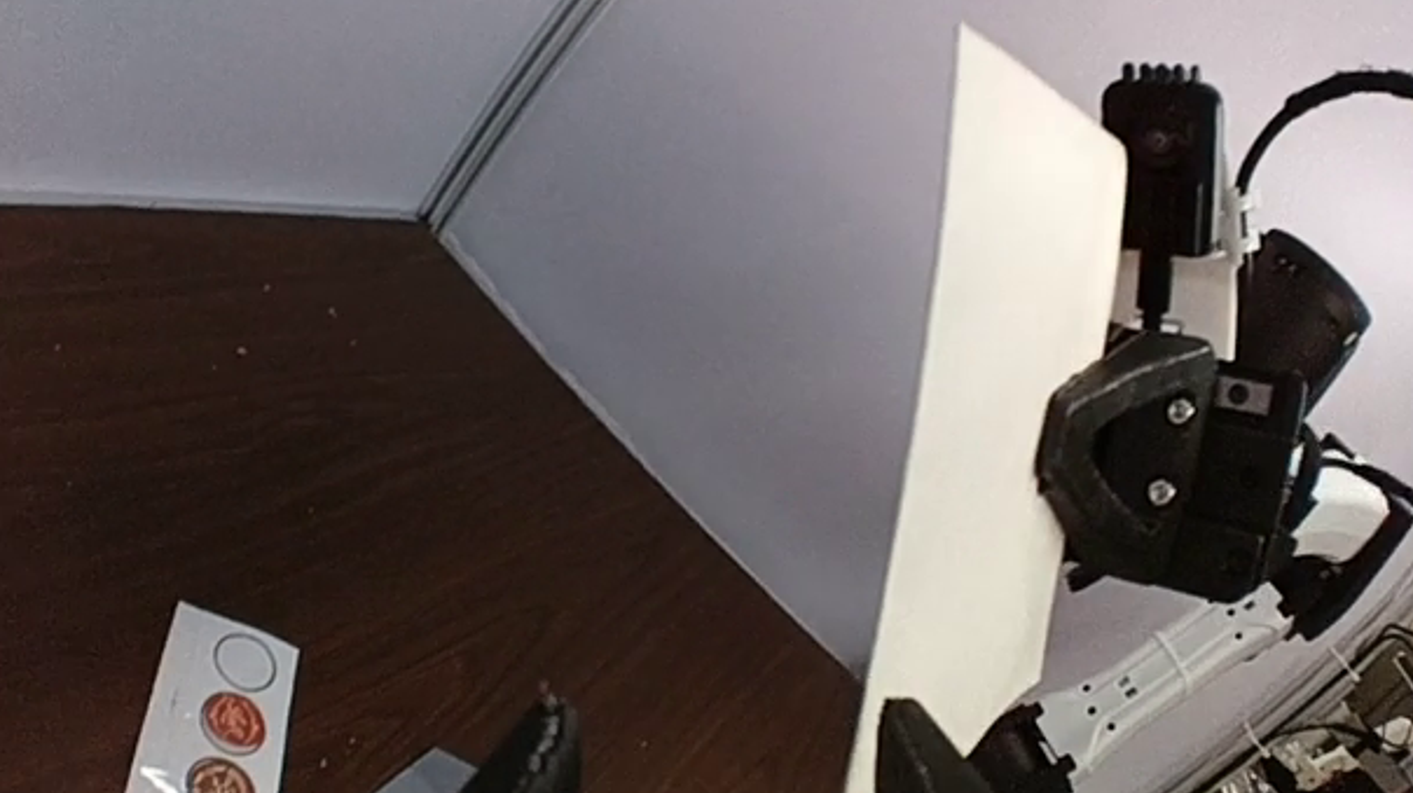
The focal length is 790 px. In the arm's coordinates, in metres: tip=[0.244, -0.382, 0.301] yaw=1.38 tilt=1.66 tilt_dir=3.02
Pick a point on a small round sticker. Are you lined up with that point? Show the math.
Small round sticker: pixel (218, 789)
Where the gripper would land, going straight down: below the image
Offset right in the image: about -0.061 m
Offset up in the image: about 0.104 m
Image right, in the arm's axes = (cos(yaw), sin(yaw)) = (cos(1.38), sin(1.38)) = (0.190, 0.982)
Image up, in the arm's axes = (-sin(yaw), cos(yaw)) = (-0.982, 0.190)
Move = offset right * image right + offset up * image up = -0.061 * (0.190, 0.982) + 0.104 * (-0.982, 0.190) = (-0.114, -0.040) m
Goal = tip + move = (0.244, -0.382) + (-0.114, -0.040) = (0.130, -0.422) m
Length of the move = sqrt((-0.114)^2 + (-0.040)^2) = 0.121 m
Lined up (within 0.02 m)? 0.121 >= 0.02, so no
